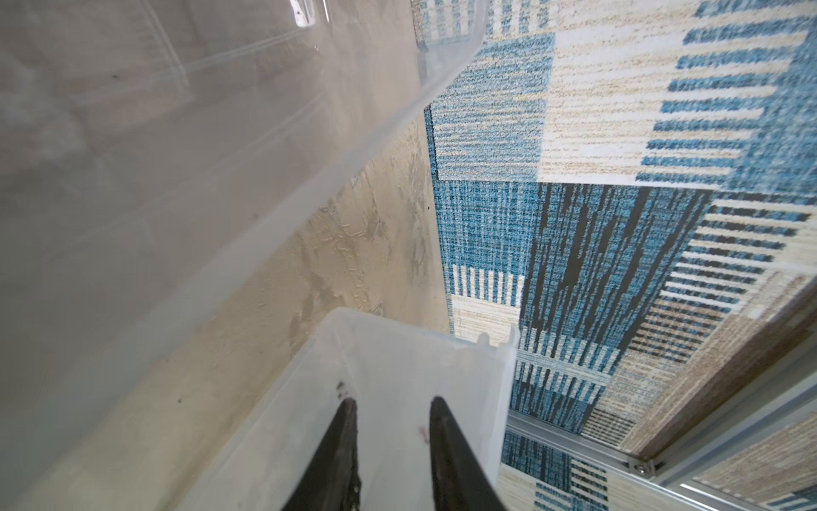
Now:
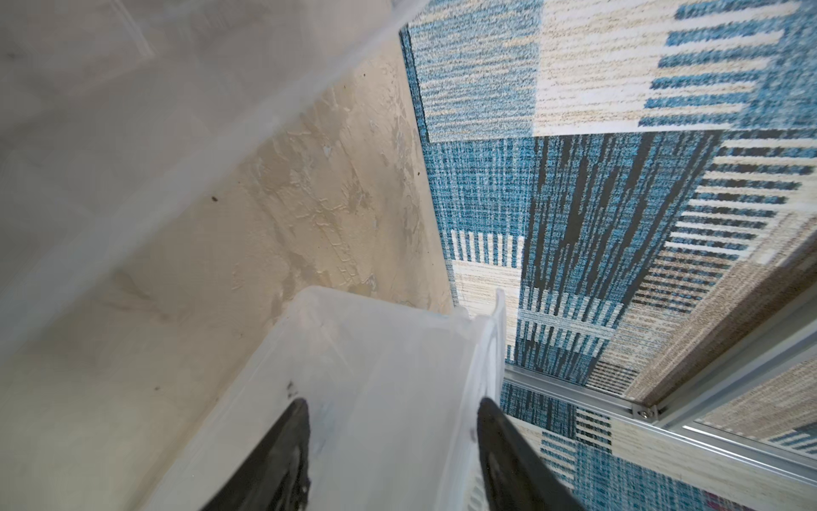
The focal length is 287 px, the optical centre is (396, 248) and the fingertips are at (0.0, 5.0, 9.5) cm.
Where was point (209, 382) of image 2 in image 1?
[227, 398]
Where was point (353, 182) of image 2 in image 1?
[373, 211]
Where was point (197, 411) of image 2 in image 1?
[216, 428]
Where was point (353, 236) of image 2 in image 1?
[368, 263]
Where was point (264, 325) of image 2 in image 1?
[281, 344]
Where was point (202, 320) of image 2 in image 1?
[229, 334]
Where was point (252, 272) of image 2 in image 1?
[278, 290]
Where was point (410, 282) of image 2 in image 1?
[414, 314]
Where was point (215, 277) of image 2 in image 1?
[246, 291]
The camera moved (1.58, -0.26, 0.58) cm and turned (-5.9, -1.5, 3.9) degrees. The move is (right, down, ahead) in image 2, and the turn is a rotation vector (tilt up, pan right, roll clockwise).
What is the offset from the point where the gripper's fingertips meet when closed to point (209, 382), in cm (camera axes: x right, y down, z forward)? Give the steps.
Same point in image 1: (227, 398)
Lens distortion: small
Without the rotation = (227, 398) rotated by (5.9, 1.5, -3.9) degrees = (254, 370)
Disparity in x = 254 - 209 = 45 px
Pixels from centre = 254 - 396 = -142 px
Depth = (focal length * move right - pixels from centre * move ahead) / disparity = (287 * 1.58 - (-142) * 0.58) / 45 = (453.46 - (-82.36)) / 45 = 535.82 / 45 = 11.9 cm
Right of the camera ~ -7.7 cm
Down from the camera ~ 5.2 cm
Offset = (right, down, depth) - fingertips = (-7.7, 5.2, 11.9) - (0.0, 5.0, 9.5) = (-7.7, 0.2, 2.4) cm
Is that point where the fingertips would close? no
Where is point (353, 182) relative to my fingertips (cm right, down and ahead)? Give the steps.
Same point in image 1: (373, 211)
Lens distortion: small
Without the rotation = (373, 211) rotated by (5.9, 1.5, -3.9) degrees = (377, 182)
Disparity in x = 377 - 353 = 24 px
Pixels from centre = 377 - 396 = -19 px
Depth = (focal length * move right - pixels from centre * move ahead) / disparity = (287 * 1.58 - (-19) * 0.58) / 24 = (453.46 - (-11.02)) / 24 = 464.48 / 24 = 19.4 cm
Right of the camera ~ -2.8 cm
Down from the camera ~ -4.1 cm
Offset = (right, down, depth) - fingertips = (-2.8, -4.1, 19.4) - (0.0, 5.0, 9.5) = (-2.8, -9.1, 9.9) cm
Is that point where the fingertips would close? no
